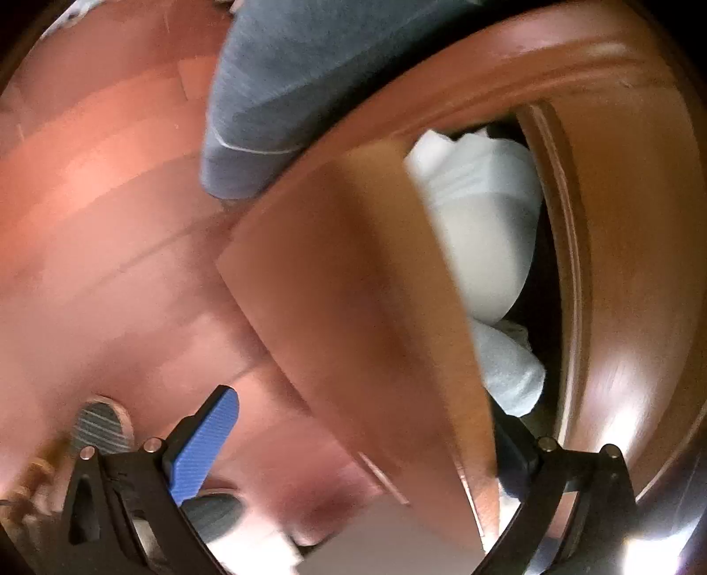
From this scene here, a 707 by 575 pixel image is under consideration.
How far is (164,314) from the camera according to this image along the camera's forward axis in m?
0.17

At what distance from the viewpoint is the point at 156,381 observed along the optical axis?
0.534ft

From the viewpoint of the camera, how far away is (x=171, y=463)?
53 mm

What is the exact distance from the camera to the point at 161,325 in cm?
16.5

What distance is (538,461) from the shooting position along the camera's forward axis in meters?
0.05

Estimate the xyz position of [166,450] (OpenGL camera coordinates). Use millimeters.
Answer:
(-56, -44, -59)

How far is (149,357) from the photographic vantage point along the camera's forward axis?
159mm

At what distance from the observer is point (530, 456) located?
2.11 inches

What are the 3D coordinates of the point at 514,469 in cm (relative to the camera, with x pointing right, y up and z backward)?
(4.7, -4.7, -5.7)

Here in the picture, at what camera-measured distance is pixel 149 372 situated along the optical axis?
0.16 m

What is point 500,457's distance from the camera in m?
0.07
